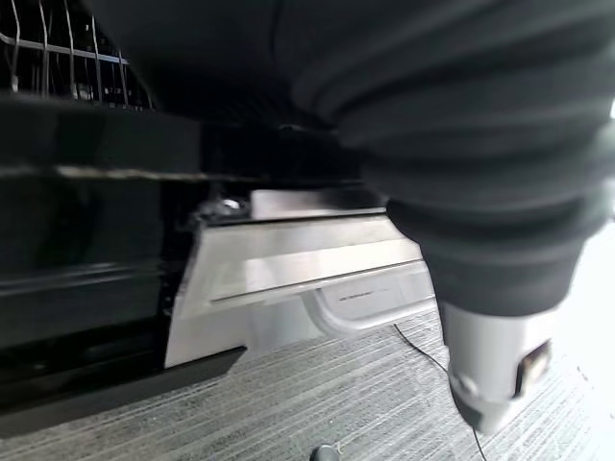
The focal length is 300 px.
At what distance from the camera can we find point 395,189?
0.063m

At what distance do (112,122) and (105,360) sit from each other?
0.316 ft

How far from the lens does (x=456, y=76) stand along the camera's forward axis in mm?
47

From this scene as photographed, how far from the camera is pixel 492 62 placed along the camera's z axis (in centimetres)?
4.4

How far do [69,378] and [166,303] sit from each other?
0.183 ft

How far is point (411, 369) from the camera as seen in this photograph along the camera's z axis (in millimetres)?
719

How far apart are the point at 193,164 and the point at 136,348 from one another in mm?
85

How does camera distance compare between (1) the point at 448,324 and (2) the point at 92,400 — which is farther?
(2) the point at 92,400

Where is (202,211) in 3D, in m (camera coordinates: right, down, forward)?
(-0.029, -0.010, 0.080)

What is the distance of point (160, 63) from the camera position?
0.225 ft

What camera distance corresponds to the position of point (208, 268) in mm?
98

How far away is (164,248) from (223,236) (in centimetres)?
1.7

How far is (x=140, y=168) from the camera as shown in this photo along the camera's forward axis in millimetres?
69

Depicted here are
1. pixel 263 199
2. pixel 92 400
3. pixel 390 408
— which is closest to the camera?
pixel 263 199

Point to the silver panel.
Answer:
(289, 279)

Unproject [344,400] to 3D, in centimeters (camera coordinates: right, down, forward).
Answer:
(6.5, 31.5, 62.5)

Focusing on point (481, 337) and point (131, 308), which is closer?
point (481, 337)

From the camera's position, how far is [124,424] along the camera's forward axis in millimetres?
472
